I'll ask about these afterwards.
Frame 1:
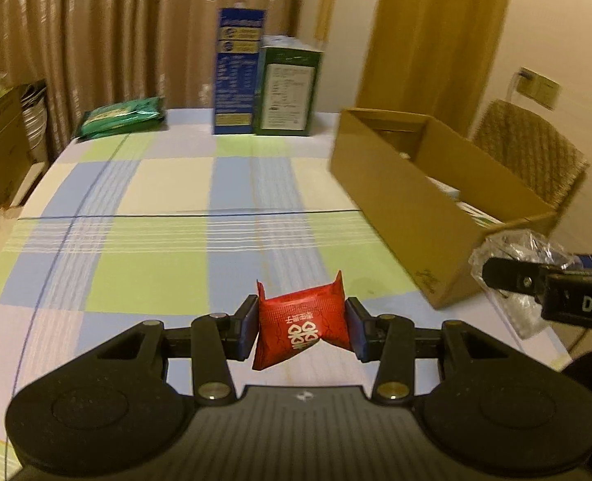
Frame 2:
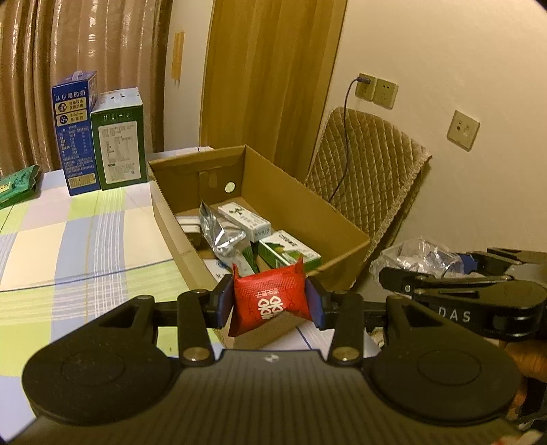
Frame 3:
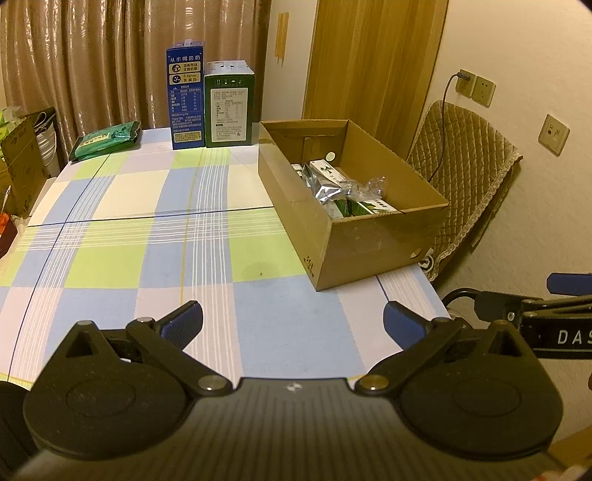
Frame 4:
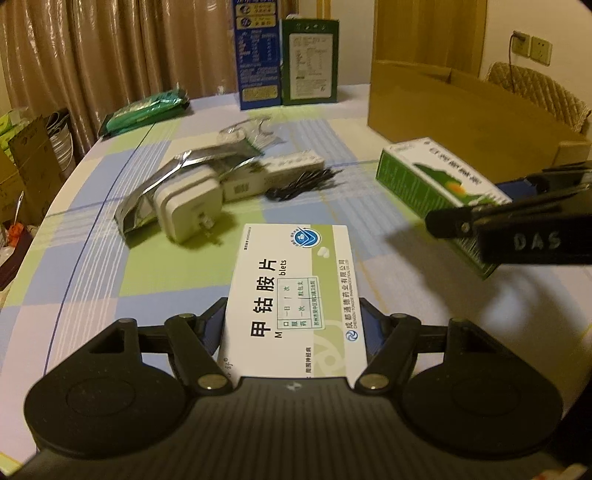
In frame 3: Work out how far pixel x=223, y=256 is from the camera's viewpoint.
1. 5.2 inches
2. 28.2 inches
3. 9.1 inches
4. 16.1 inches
4. 16.1 inches
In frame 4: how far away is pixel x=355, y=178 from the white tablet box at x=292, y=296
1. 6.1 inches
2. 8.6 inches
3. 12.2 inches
2. 8.6 inches
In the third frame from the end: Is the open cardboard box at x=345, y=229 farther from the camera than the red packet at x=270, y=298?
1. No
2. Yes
2. Yes
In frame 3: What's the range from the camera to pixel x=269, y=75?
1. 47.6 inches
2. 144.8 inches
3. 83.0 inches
1. 47.6 inches
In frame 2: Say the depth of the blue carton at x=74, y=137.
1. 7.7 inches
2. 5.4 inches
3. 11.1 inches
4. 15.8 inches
4. 15.8 inches
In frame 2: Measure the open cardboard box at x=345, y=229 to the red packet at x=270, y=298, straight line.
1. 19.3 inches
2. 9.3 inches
2. 9.3 inches
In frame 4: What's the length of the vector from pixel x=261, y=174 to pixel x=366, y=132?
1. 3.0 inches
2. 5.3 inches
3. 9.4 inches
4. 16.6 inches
3. 9.4 inches
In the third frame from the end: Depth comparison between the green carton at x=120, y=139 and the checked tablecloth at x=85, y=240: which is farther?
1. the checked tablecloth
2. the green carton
2. the green carton
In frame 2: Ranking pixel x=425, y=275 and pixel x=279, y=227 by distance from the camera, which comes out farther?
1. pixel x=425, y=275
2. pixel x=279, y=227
2. pixel x=279, y=227
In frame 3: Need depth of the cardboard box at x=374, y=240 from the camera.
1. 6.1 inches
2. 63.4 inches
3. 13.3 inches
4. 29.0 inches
3. 13.3 inches
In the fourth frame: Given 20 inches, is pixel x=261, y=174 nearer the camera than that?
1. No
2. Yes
2. Yes
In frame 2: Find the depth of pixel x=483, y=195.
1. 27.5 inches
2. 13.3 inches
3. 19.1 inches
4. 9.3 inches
3. 19.1 inches
